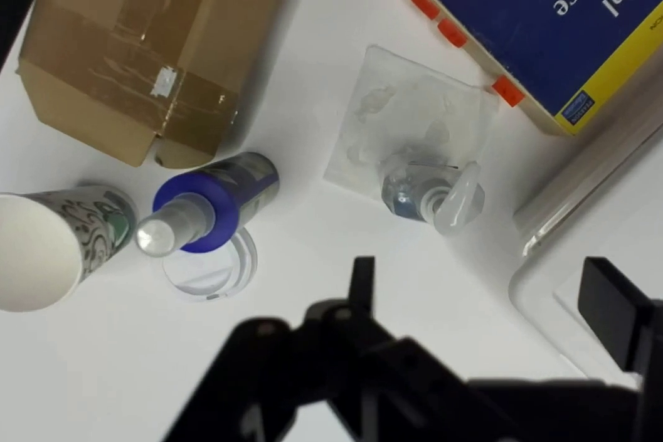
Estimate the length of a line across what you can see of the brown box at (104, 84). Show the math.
Real size ≈ 15.8 cm
Endpoints: (24, 84), (243, 84)
Size in pixels = 243 - 24 = 219 px
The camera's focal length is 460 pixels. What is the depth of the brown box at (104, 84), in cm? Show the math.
Depth = focal length × real size / size in pixels = 460 × 15.8 / 219 = 33.2 cm
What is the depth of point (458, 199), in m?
0.25
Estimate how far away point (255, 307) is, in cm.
43.6
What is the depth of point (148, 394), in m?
0.46
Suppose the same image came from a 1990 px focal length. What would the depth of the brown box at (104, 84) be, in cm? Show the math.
Depth = focal length × real size / size in pixels = 1990 × 15.8 / 219 = 143.6 cm
